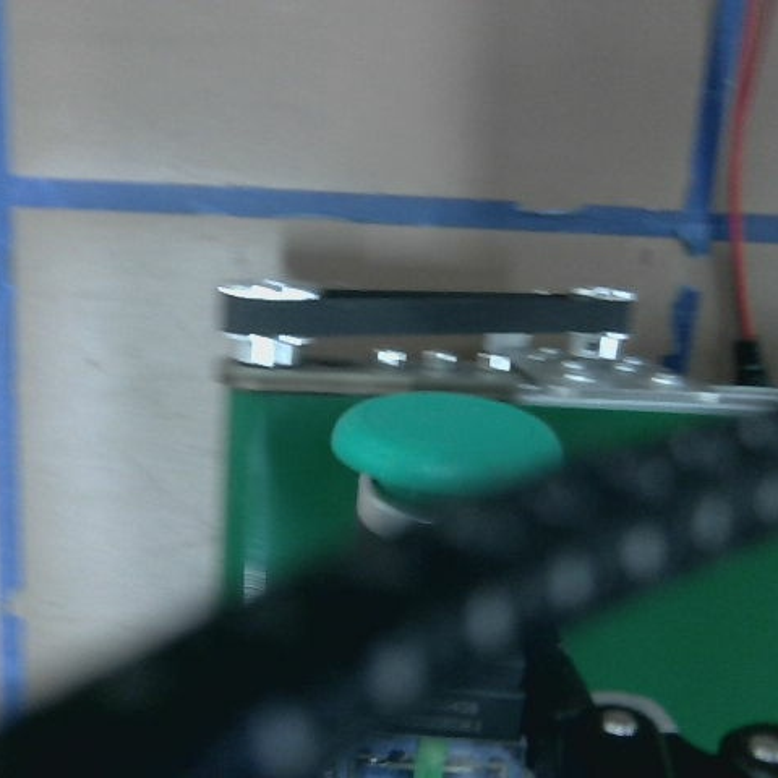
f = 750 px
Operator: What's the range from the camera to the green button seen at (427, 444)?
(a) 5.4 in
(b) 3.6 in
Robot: a
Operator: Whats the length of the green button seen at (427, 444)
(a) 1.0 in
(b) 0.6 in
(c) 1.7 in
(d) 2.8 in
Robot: c
